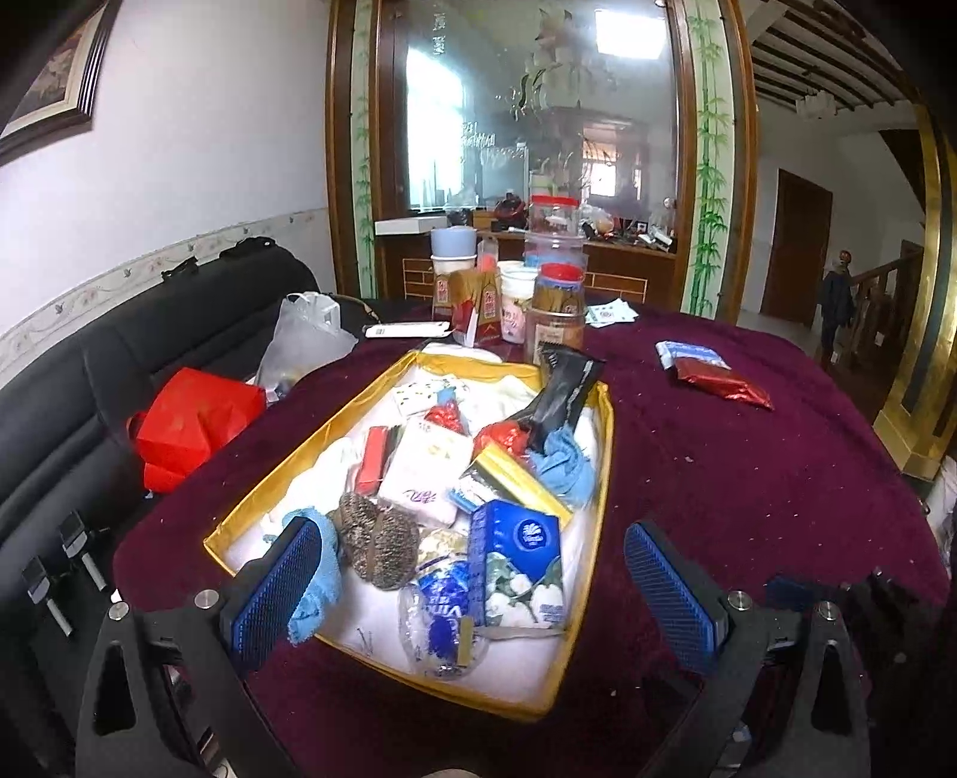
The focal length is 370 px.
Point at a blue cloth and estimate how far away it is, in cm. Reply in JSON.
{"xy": [563, 468], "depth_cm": 26.9}
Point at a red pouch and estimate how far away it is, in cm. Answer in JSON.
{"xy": [722, 382], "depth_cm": 42.1}
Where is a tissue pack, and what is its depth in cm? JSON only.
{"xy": [516, 592], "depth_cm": 17.0}
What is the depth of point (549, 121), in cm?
108.1
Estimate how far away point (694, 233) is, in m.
1.130
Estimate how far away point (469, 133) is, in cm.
121.9
